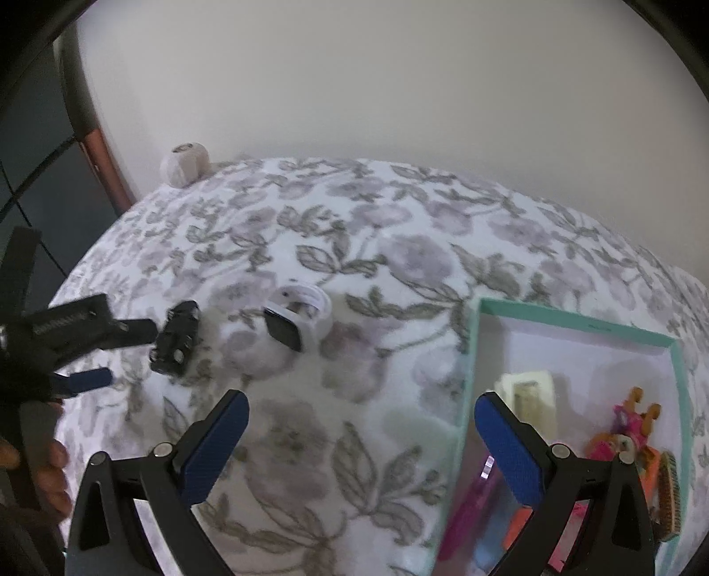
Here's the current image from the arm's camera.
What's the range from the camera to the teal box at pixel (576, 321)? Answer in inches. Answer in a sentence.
Measured from the camera, the teal box at pixel (576, 321) is 6.3 in away.

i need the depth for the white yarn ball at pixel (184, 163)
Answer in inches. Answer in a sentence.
The white yarn ball at pixel (184, 163) appears at a camera distance of 16.1 in.

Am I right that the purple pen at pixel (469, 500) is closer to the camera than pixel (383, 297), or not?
yes

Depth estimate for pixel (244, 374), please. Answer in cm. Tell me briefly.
Pixel (244, 374) appears at a camera distance of 19.2 cm.

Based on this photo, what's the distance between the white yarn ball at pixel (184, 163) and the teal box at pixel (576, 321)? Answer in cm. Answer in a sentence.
The white yarn ball at pixel (184, 163) and the teal box at pixel (576, 321) sit about 65.7 cm from each other.

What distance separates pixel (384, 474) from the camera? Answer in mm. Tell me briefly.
The distance between the lens and pixel (384, 474) is 143 mm.

